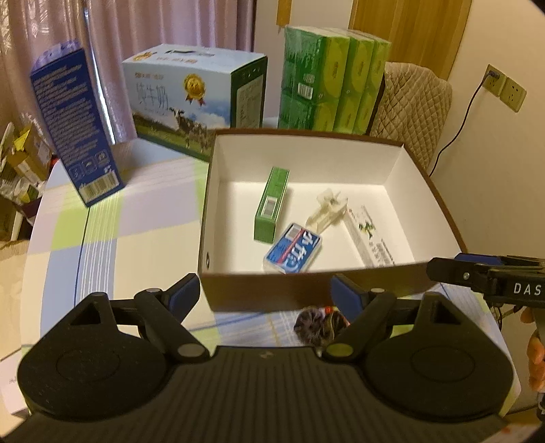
**Question:** Based on this photo, what's the distance between the blue-and-white pack located at <293, 252> and the tall blue box located at <75, 126>?
**Answer:** It comes to 14.9 inches.

**Question:** Need to know how much deeper point <306, 226> is than the brown box located at <300, 290>.
**Answer:** Roughly 5.8 inches.

**Question:** Depth estimate for the table located at <112, 239>, please.
**Answer:** About 14.6 inches.

**Question:** Along the viewing direction, how far away is the blue-and-white pack located at <293, 252>?
**Answer:** 13.8 inches or so.

